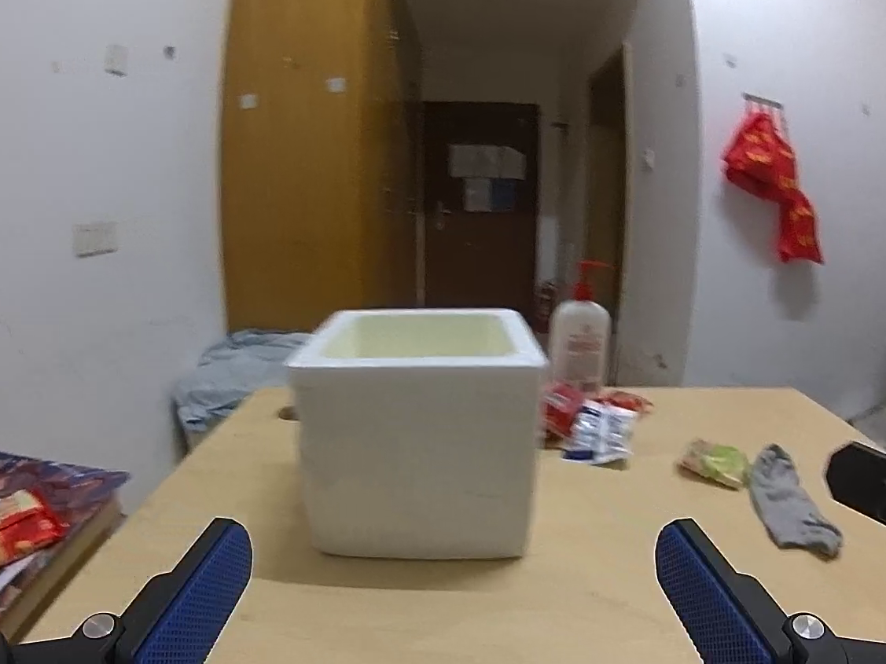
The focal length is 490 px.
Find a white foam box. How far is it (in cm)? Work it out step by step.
Pixel: (418, 439)
Edges: (299, 434), (538, 434)
Apparent size = 538 - 299 = 239 px
Physical size ≈ 16.6 cm
Distance = focal length × physical size / apparent size = 490 × 16.6 / 239 = 34.0 cm
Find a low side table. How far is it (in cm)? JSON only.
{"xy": [86, 486], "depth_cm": 42.4}
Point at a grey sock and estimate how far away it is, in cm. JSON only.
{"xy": [789, 502], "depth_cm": 40.0}
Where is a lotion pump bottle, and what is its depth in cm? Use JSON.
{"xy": [579, 337], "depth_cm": 62.7}
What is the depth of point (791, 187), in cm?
141.0
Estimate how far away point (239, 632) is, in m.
0.278
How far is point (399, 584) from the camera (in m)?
0.338
